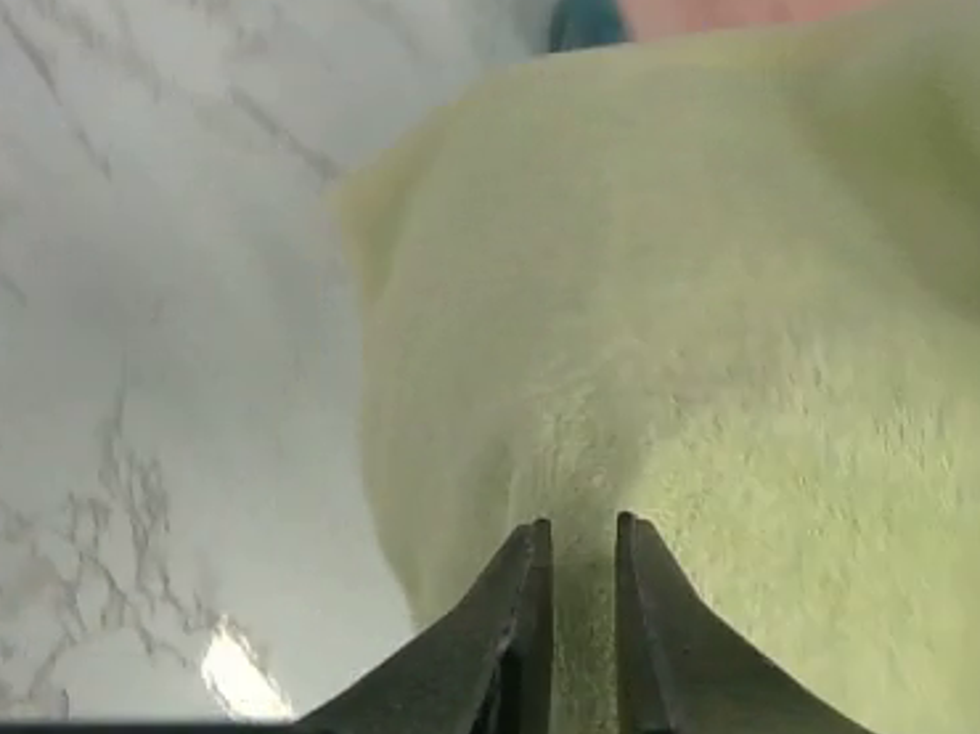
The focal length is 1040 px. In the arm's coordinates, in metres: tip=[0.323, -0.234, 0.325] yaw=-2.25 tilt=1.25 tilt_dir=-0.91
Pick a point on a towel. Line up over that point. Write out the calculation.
Towel: pixel (782, 295)
Going straight down, the gripper lands at: (127, 656)
Gap right in the image ≈ 0.042 m
Gap up in the image ≈ 0.047 m
Image right, in the arm's axes = (cos(yaw), sin(yaw)) = (cos(-2.25), sin(-2.25)) = (-0.628, -0.778)
Image up, in the arm's axes = (-sin(yaw), cos(yaw)) = (0.778, -0.628)
Move = gap right × image right + gap up × image up = 0.042 × (-0.628, -0.778) + 0.047 × (0.778, -0.628) = (0.010, -0.062) m
Target = tip + move = (0.323, -0.234) + (0.010, -0.062) = (0.333, -0.296) m
Distance to move = √(0.010² + (-0.062)²) = 0.063 m
Already lined up (within 0.02 m)? 0.063 ≥ 0.02, so no
